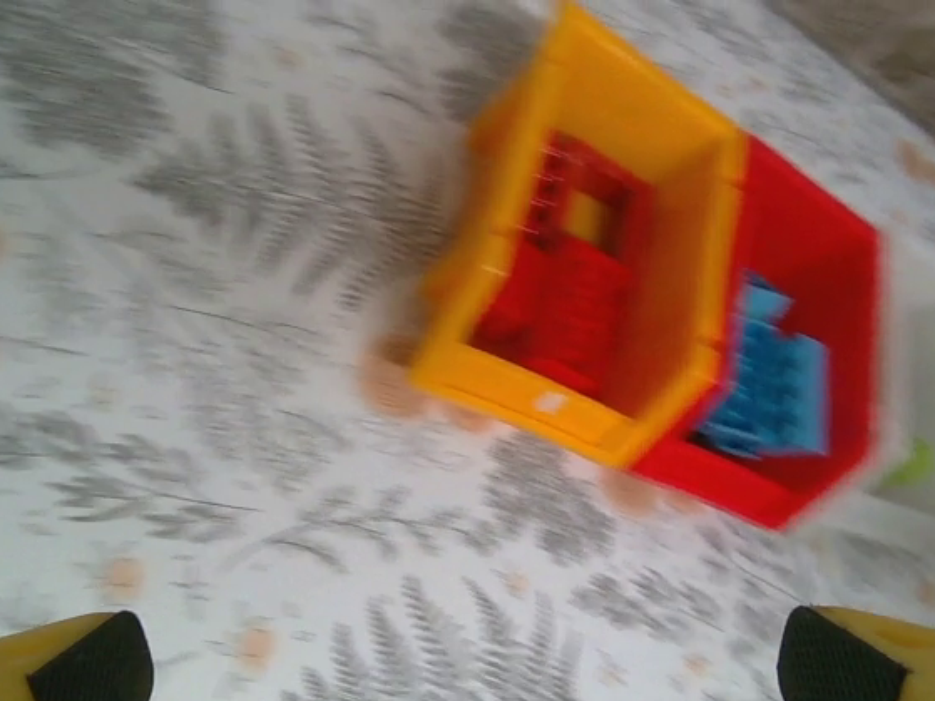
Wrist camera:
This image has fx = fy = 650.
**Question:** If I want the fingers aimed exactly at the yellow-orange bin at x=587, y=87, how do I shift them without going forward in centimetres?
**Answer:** right 6, up 7

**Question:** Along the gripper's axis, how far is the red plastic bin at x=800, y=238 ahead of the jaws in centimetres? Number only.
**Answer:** 32

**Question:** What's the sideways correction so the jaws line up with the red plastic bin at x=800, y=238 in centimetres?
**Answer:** right 20

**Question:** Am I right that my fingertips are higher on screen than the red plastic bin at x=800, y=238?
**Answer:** no

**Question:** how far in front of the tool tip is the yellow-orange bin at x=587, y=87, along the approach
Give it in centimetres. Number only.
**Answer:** 28

